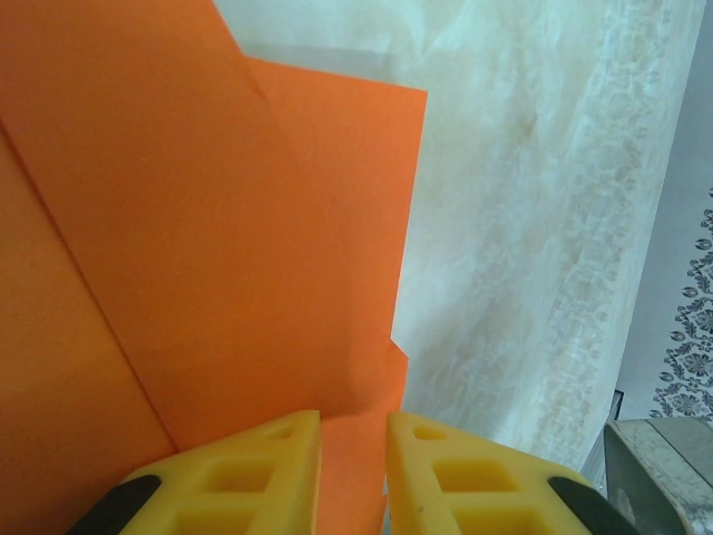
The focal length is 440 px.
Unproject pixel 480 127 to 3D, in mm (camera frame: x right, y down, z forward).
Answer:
(38, -42, 126)

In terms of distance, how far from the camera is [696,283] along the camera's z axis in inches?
19.96

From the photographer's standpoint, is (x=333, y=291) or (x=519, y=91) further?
(x=519, y=91)

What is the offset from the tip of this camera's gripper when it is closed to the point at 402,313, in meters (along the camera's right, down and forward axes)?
(0.013, -0.023, 0.023)

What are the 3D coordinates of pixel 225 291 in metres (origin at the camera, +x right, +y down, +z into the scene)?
(-0.020, 0.003, 0.072)

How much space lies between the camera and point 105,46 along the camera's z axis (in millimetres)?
52

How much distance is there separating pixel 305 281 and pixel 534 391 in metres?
0.20

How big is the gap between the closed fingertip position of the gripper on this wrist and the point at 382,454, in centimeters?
3.5

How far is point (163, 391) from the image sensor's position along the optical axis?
68mm

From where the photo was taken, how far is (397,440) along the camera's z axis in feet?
0.25

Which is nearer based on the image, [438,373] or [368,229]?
[368,229]

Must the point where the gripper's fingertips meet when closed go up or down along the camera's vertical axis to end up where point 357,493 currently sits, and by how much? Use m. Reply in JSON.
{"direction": "down", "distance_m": 0.026}

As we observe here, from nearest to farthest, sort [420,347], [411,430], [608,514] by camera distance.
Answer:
[608,514], [411,430], [420,347]

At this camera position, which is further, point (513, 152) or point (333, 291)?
point (513, 152)

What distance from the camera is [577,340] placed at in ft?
0.97

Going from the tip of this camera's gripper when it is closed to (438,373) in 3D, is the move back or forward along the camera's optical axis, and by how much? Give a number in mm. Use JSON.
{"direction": "forward", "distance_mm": 48}

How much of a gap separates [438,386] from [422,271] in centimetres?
4.6

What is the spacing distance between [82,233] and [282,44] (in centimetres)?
4.2

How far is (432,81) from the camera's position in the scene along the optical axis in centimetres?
10.3

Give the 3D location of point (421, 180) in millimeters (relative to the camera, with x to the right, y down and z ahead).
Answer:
(18, -23, 110)

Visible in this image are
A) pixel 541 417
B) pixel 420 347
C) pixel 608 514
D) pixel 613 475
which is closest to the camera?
pixel 608 514

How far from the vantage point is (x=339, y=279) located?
9.2 centimetres

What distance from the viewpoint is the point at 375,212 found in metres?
0.10

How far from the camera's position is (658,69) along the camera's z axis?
0.30m

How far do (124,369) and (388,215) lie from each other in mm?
61

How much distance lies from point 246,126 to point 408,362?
8.1cm

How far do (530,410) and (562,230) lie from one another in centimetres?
10.4
